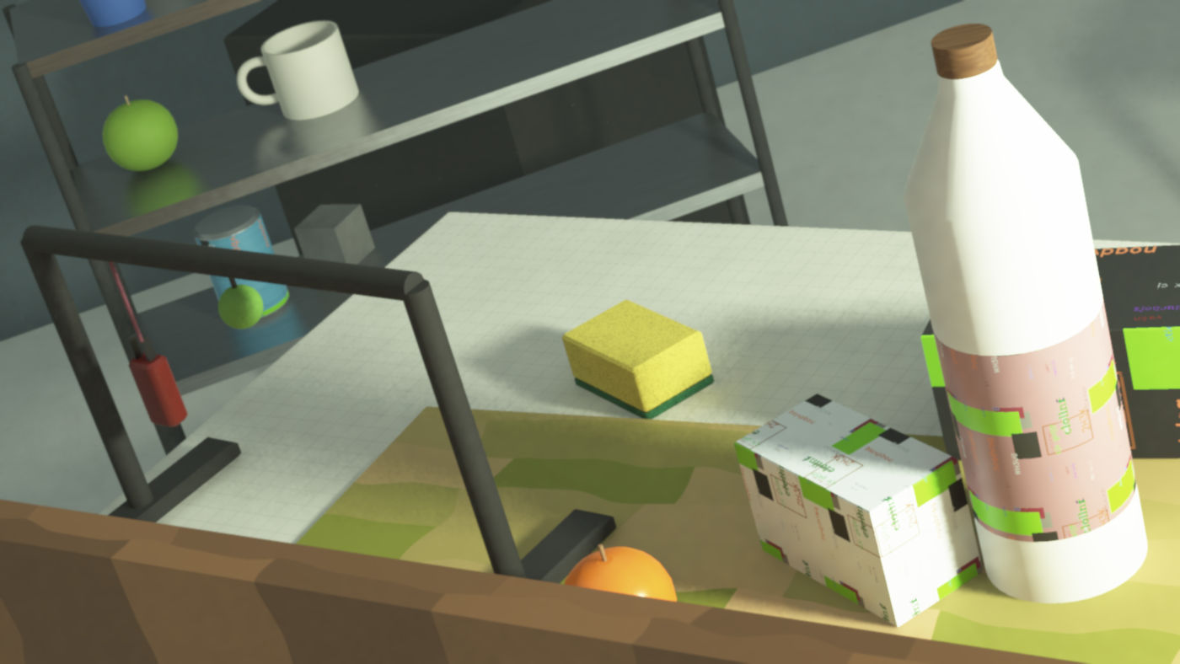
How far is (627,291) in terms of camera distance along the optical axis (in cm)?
173.9

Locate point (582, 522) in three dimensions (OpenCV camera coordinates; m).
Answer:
(-0.004, 0.115, 1.453)

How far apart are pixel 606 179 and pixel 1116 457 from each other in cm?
148.3

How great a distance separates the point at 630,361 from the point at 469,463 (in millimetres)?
227

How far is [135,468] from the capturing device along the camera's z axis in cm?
160.3

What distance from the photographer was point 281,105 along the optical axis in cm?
258.1

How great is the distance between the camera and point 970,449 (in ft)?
4.147

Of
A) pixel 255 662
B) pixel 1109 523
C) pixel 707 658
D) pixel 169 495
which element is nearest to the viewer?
pixel 707 658

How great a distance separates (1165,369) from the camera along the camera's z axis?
4.407ft

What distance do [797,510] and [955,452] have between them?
138 mm

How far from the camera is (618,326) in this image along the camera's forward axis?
160.8 centimetres

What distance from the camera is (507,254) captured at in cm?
184.6

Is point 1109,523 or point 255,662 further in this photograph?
point 1109,523

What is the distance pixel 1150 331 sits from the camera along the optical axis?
4.377 ft

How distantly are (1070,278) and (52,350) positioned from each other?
3.148 metres

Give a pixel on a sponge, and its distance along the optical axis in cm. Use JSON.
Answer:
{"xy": [638, 359], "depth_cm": 156.1}

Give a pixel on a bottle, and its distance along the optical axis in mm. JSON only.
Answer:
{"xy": [1021, 334], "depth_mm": 1206}

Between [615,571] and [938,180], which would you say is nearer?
[938,180]

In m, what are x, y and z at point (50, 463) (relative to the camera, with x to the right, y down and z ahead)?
(-0.839, 0.204, 3.761)
